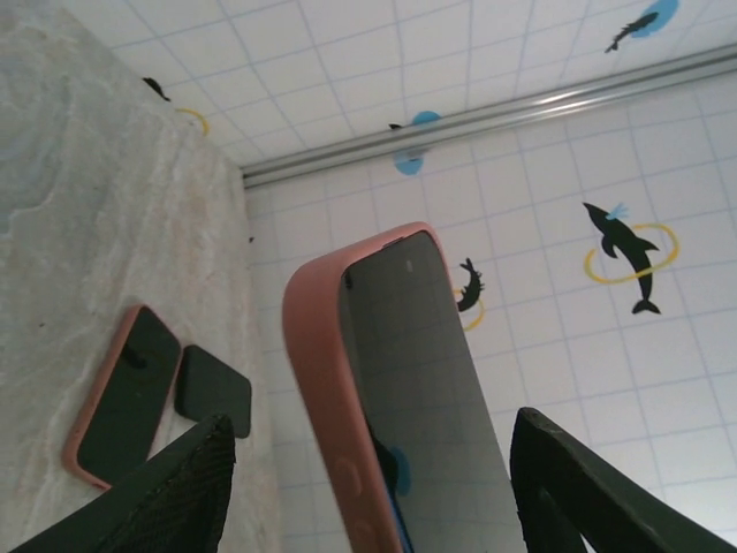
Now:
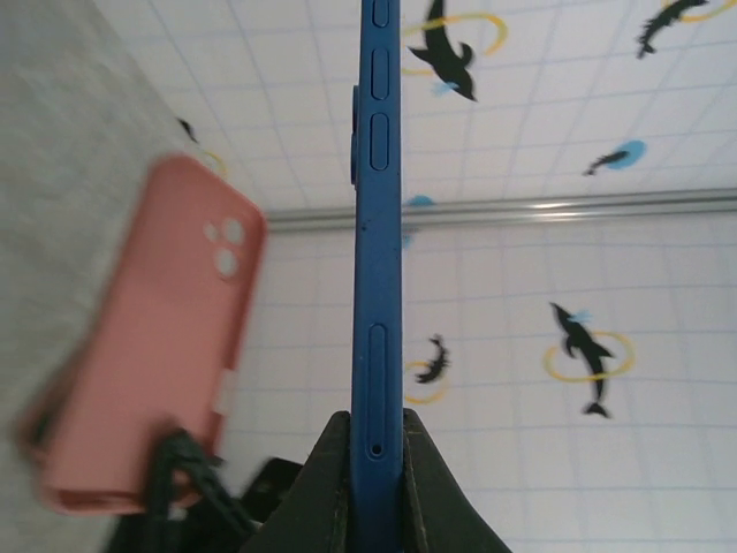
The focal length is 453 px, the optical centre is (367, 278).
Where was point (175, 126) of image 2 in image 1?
[141, 86]
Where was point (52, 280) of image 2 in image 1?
[53, 295]
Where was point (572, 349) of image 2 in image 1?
[614, 249]
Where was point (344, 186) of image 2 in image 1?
[341, 116]
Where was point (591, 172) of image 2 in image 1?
[614, 46]
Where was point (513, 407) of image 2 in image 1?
[557, 319]
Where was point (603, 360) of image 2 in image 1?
[649, 254]
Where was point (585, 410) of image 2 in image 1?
[634, 309]
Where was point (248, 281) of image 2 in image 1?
moved
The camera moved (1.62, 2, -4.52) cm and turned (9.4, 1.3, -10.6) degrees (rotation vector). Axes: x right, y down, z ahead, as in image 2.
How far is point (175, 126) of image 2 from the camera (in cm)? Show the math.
Same point in image 1: (141, 86)
Lens distortion: small
With the camera's turn undone = (141, 86) rotated by (-9.4, -1.3, 10.6) degrees = (173, 130)
Parallax in y = 130 - 126 = 4 px, too small to triangulate
Depth by eye ≈ 55.5 cm
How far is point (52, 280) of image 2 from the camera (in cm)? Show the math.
Same point in image 1: (53, 295)
Lens distortion: small
With the camera's turn undone = (53, 295) rotated by (-9.4, -1.3, 10.6) degrees = (30, 310)
Parallax in y = 310 - 280 = 30 px
Pixels from centre = 310 - 278 = 32 px
Depth = (focal length · move down - pixels from centre · move ahead) / parallax = (453 · 2 - 32 · (-4.52)) / 30 = (906 - (-144.64)) / 30 = 1050.64 / 30 = 35.0 cm
